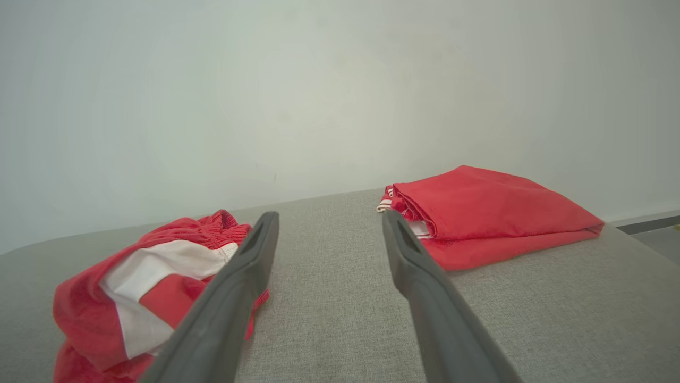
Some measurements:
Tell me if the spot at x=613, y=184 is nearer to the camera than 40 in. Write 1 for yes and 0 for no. 1
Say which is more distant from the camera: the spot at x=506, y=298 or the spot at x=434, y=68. the spot at x=434, y=68
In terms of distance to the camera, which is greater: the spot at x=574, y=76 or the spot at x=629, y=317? the spot at x=574, y=76
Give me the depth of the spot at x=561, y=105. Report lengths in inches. about 21.9 in
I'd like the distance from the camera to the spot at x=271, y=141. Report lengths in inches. about 22.8 in
